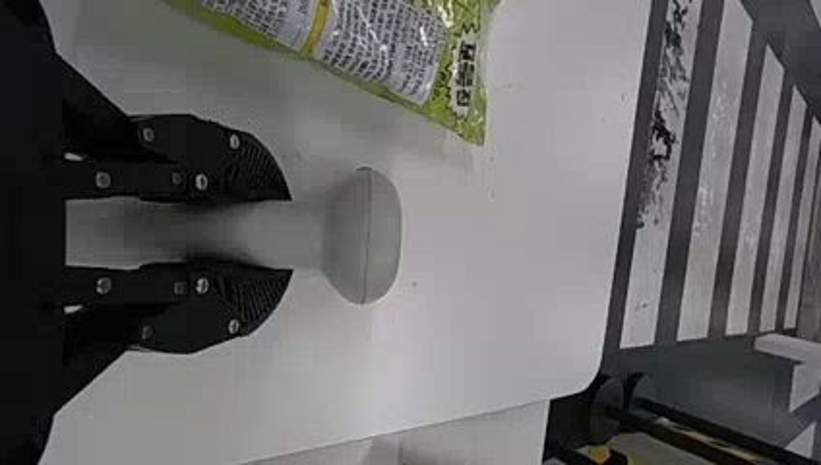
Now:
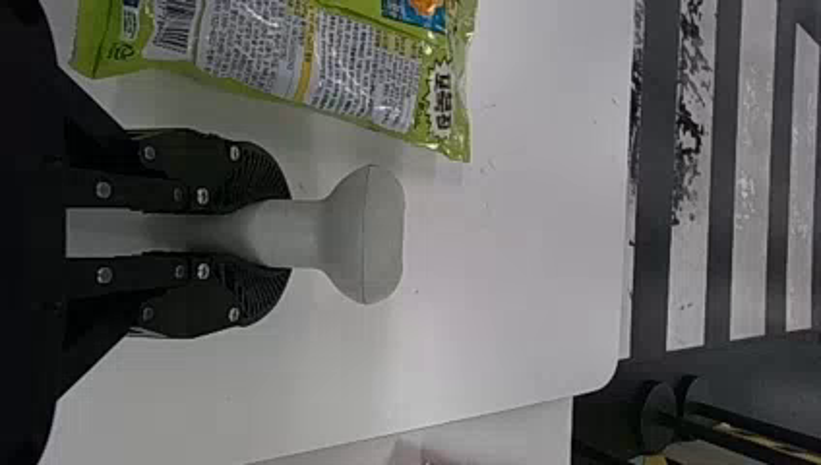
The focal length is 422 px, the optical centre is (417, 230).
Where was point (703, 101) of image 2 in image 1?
[678, 110]
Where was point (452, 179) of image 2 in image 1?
[461, 163]
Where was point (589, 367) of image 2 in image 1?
[574, 369]
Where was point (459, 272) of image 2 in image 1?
[459, 265]
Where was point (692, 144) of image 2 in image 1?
[663, 151]
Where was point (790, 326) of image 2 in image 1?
[730, 330]
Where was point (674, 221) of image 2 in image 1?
[640, 224]
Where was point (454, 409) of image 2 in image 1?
[441, 411]
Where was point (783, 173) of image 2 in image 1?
[739, 186]
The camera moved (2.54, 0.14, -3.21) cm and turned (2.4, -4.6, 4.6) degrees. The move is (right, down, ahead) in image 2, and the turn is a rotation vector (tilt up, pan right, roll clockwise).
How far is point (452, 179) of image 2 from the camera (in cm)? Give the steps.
Match in image 1: (461, 163)
Lens distortion: small
Without the rotation = (461, 163) rotated by (-2.4, 4.6, -4.6) degrees = (490, 176)
Parallax in x = 490 - 452 = 38 px
Pixels from centre = 490 - 417 = 73 px
Depth = (focal length · move right - pixels from centre · move ahead) / parallax = (422 · 2.54 - 73 · (-3.21)) / 38 = (1071.88 - (-234.33)) / 38 = 1306.21 / 38 = 34.4 cm
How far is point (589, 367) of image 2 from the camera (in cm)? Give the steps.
Match in image 1: (574, 369)
Lens distortion: small
Without the rotation = (574, 369) rotated by (-2.4, 4.6, -4.6) degrees = (629, 379)
Parallax in x = 629 - 589 = 40 px
Pixels from centre = 629 - 417 = 212 px
Depth = (focal length · move right - pixels from centre · move ahead) / parallax = (422 · 2.54 - 212 · (-3.21)) / 40 = (1071.88 - (-680.52)) / 40 = 1752.4 / 40 = 43.8 cm
